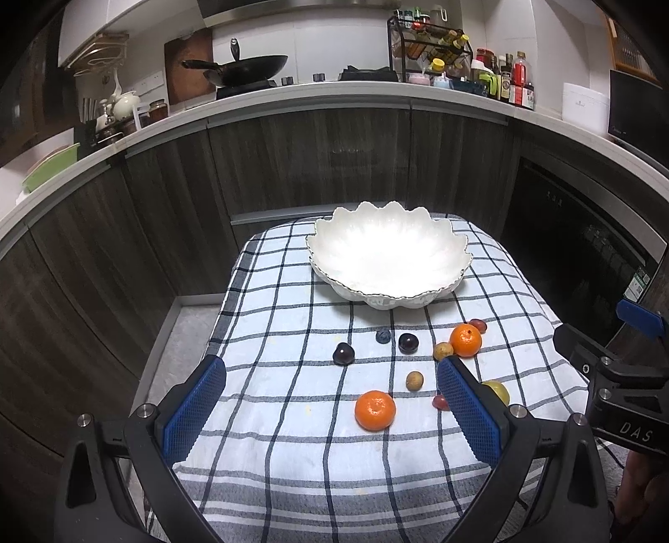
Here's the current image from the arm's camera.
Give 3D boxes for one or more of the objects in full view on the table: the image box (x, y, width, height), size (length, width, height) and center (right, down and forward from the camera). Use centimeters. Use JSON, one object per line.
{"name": "orange tangerine", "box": [355, 390, 41, 41], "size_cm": [4.1, 3.9, 3.1], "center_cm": [4.5, 15.3, 24.7]}
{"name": "orange tangerine", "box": [449, 324, 33, 34], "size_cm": [4.0, 3.7, 3.2], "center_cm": [17.6, 9.4, 30.7]}
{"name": "dark cherry", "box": [332, 342, 23, 24], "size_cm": [2.4, 2.2, 1.7], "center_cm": [1.3, 10.8, 31.6]}
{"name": "dark cherry", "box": [398, 333, 21, 21], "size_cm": [2.6, 1.8, 1.8], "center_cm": [9.7, 9.7, 32.2]}

